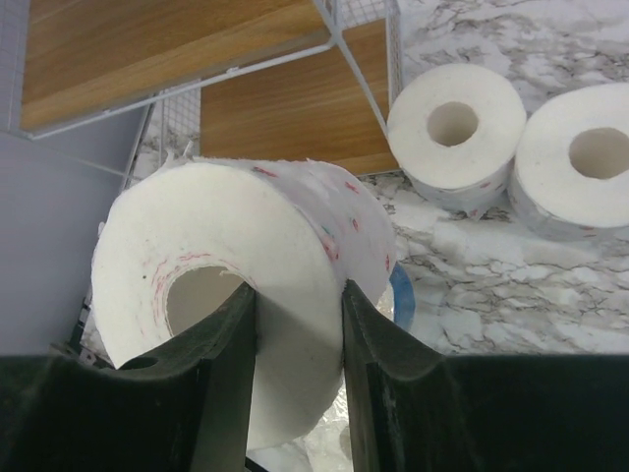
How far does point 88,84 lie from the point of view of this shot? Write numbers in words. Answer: Thirty centimetres.
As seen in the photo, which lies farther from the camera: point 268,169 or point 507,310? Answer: Point 507,310.
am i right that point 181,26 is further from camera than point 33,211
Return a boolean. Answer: False
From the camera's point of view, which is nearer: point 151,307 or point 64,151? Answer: Point 151,307.
